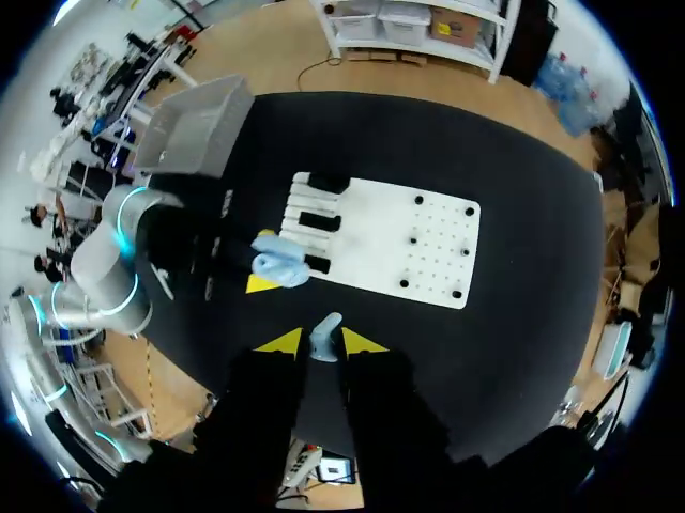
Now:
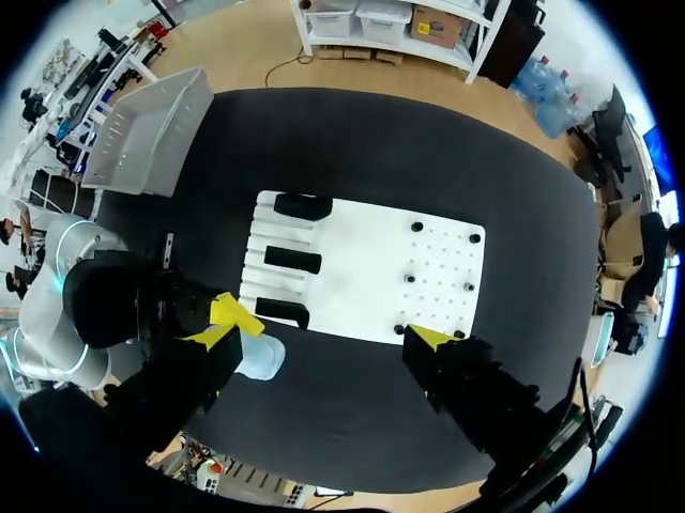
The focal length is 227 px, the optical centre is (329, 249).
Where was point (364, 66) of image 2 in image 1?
[391, 67]
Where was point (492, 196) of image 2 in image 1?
[488, 178]
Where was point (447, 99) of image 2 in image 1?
[471, 99]
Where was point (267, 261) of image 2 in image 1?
[300, 222]
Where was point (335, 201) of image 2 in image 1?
[353, 179]
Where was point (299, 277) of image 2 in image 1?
[324, 237]
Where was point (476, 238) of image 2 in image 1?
[471, 212]
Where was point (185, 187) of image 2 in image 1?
[231, 171]
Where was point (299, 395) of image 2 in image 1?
hidden
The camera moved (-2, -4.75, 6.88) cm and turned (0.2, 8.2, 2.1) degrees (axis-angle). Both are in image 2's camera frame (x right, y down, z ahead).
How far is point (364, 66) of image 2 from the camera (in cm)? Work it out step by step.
In image 1: (391, 67)
Lens distortion: too large to triangulate
Estimated depth ~ 111.5 cm
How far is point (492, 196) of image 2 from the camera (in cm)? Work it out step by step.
In image 1: (488, 178)
Lens distortion: too large to triangulate
Estimated depth ~ 25.0 cm
